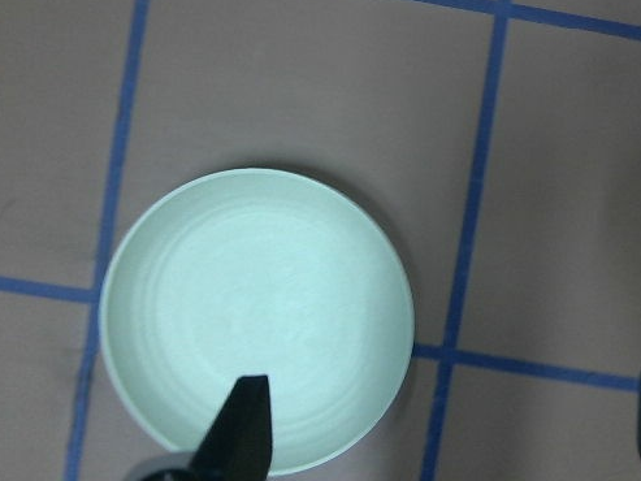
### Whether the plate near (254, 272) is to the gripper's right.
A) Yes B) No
B

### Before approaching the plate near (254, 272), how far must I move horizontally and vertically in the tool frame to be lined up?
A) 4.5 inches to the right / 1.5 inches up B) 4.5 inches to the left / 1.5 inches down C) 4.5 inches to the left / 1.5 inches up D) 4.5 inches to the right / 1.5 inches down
B

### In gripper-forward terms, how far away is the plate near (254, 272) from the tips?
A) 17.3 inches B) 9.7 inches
B

